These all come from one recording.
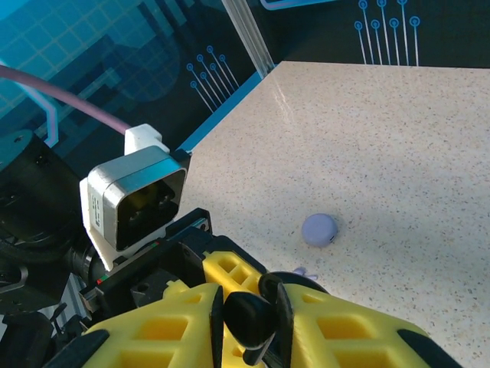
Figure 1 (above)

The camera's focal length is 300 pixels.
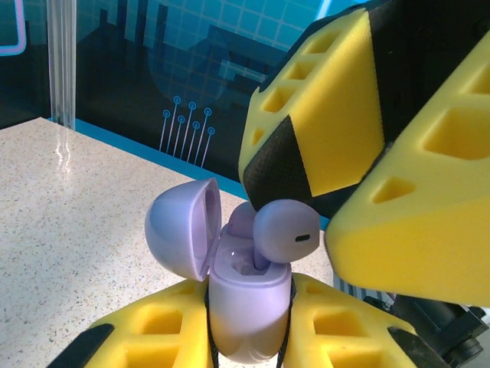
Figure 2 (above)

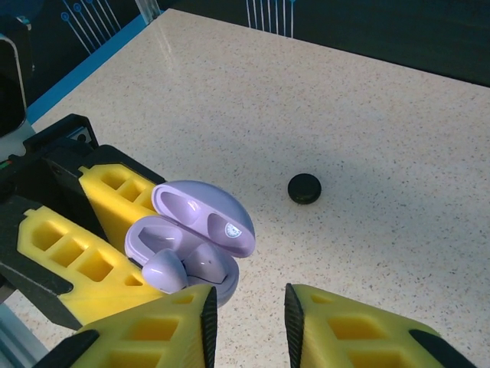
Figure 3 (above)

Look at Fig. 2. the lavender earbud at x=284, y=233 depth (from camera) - 3 inches
